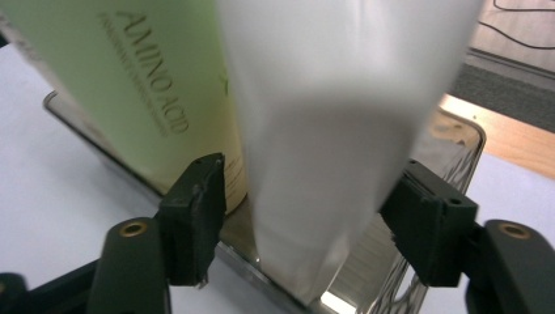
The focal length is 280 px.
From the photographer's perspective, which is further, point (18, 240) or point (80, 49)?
point (18, 240)

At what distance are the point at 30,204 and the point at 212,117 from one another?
0.697 ft

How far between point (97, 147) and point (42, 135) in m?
0.160

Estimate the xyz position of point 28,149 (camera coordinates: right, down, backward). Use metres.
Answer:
(-0.238, -0.007, -0.270)

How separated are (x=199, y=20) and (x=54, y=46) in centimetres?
5.0

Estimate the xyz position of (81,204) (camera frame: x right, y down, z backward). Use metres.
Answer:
(-0.164, 0.040, -0.237)

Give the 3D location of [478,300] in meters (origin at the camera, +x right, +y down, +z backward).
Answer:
(0.047, 0.033, -0.066)

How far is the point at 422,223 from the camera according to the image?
78 mm

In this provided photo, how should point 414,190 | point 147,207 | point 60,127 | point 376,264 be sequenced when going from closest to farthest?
point 414,190, point 376,264, point 147,207, point 60,127

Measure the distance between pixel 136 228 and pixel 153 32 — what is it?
0.065 metres

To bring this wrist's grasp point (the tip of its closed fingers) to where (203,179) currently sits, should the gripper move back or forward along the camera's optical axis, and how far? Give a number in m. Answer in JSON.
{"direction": "back", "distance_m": 0.029}

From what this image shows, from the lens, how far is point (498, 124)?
302 millimetres

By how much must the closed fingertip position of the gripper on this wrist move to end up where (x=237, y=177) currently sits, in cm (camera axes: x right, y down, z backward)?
(-3.6, 0.5, -8.4)

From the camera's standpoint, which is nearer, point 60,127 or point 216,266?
point 216,266

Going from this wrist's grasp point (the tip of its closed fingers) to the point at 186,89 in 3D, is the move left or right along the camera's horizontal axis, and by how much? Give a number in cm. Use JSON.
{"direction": "left", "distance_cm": 4.6}

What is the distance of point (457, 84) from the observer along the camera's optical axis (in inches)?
49.18

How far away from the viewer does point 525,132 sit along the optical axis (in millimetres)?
295

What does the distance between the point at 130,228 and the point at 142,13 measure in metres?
0.066

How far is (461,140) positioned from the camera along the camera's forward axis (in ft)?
0.642

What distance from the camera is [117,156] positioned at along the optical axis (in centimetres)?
16.8

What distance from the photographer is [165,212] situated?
70 millimetres

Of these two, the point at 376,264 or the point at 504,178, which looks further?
the point at 504,178

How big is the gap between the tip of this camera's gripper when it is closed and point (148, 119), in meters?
0.069

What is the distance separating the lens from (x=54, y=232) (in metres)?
0.224

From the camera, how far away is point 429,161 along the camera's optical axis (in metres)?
0.223

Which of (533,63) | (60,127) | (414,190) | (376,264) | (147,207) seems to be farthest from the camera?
(533,63)

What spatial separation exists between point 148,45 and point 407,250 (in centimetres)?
10.7
